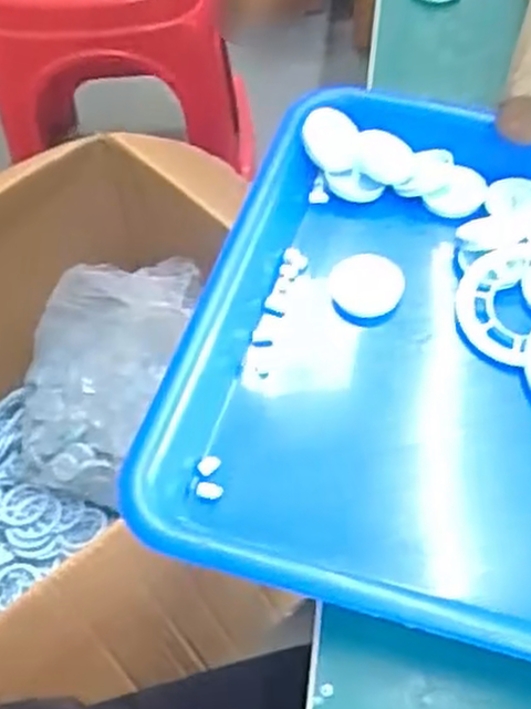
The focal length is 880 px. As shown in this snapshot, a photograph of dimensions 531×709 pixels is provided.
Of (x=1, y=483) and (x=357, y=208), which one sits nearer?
(x=357, y=208)

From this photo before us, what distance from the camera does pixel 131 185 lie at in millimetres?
899

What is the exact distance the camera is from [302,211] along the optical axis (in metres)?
0.43

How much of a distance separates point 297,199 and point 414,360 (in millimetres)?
106

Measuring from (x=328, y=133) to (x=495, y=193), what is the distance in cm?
8.5

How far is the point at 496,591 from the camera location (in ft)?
1.04

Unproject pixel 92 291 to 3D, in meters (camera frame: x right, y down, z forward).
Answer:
(-0.156, -0.056, 0.811)

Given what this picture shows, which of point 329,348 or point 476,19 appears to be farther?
point 476,19

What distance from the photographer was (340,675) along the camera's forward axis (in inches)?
11.99

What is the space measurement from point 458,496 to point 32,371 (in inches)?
28.82

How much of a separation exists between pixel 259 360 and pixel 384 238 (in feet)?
0.28

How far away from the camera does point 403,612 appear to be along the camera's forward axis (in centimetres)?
28.9

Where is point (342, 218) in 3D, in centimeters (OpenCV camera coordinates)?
(3.7, -6.4, 42.1)

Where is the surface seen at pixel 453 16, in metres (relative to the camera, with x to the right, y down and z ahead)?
(0.111, -0.199, 0.523)

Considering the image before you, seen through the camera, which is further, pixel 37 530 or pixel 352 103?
pixel 37 530

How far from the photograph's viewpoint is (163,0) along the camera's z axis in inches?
40.17

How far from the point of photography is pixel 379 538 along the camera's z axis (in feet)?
1.10

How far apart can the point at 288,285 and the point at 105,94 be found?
123.8 cm

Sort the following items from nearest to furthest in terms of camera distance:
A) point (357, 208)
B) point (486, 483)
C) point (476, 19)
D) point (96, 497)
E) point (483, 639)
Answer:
1. point (483, 639)
2. point (486, 483)
3. point (357, 208)
4. point (476, 19)
5. point (96, 497)

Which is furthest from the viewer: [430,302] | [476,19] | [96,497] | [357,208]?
[96,497]

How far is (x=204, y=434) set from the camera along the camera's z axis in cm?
35.6

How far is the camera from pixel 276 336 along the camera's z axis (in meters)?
0.39

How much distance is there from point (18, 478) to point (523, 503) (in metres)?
0.81
